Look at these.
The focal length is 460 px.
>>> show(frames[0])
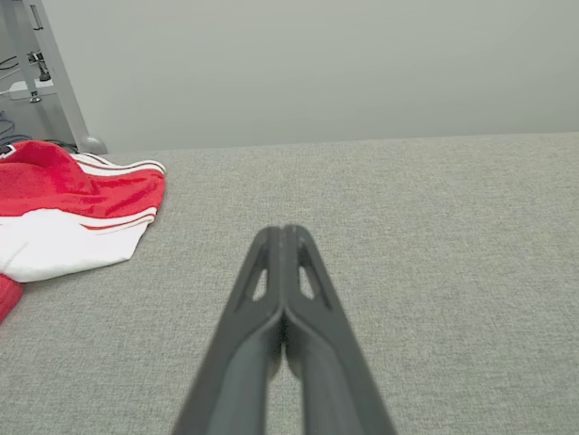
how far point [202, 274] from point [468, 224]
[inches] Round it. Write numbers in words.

eight inches

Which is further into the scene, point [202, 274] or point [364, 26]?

point [364, 26]

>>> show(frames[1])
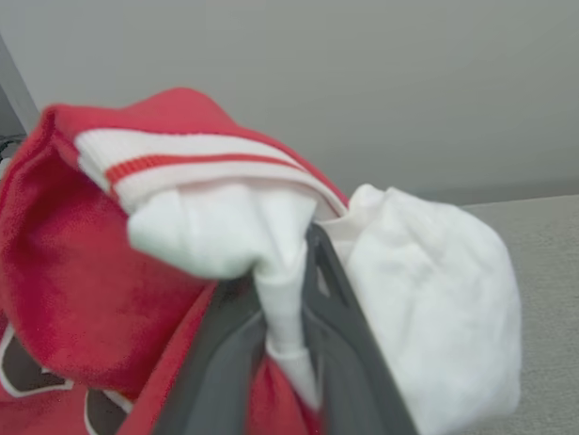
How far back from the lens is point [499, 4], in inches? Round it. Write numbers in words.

nineteen inches

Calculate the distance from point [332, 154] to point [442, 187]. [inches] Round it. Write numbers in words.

seven inches

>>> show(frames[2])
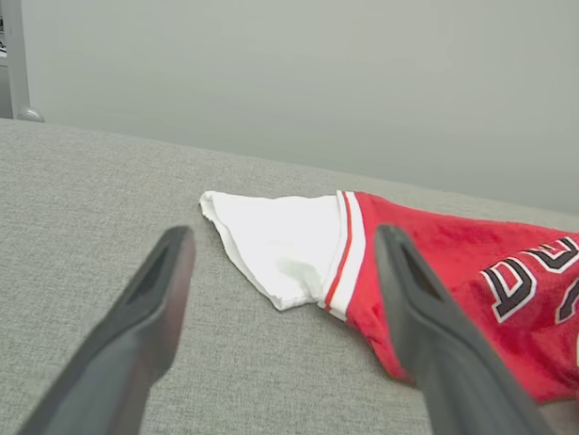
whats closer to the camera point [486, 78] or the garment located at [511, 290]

the garment located at [511, 290]

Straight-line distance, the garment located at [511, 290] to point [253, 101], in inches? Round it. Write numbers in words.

twenty inches

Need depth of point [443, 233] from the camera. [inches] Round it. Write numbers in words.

thirteen inches

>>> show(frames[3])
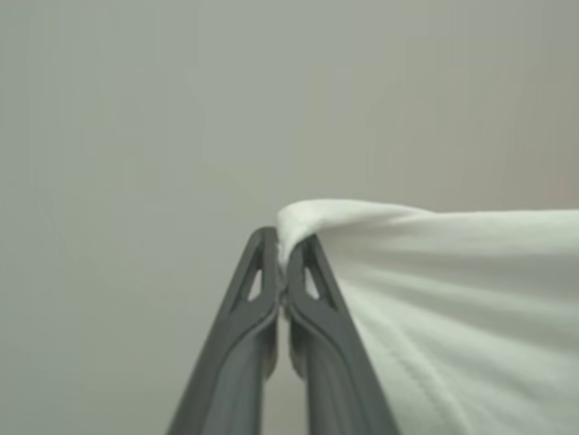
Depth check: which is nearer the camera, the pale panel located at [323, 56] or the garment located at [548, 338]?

the garment

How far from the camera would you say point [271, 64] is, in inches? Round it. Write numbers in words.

eleven inches

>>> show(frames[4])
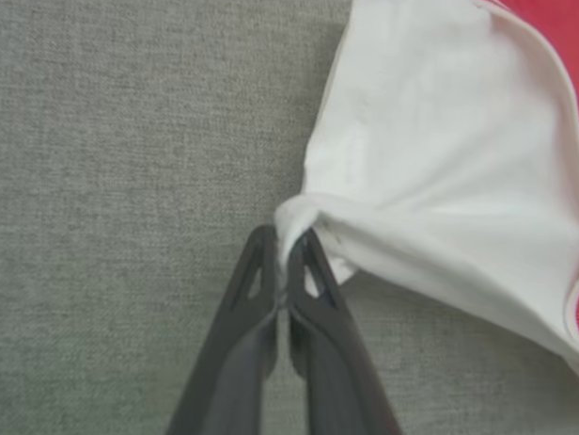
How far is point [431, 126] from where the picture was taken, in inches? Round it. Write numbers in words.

six inches

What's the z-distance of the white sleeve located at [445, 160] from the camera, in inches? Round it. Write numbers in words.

six inches

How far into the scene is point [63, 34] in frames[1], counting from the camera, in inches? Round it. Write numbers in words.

eighteen inches

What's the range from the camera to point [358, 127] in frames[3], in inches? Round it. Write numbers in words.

eleven inches

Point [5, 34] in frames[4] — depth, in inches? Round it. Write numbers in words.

five inches

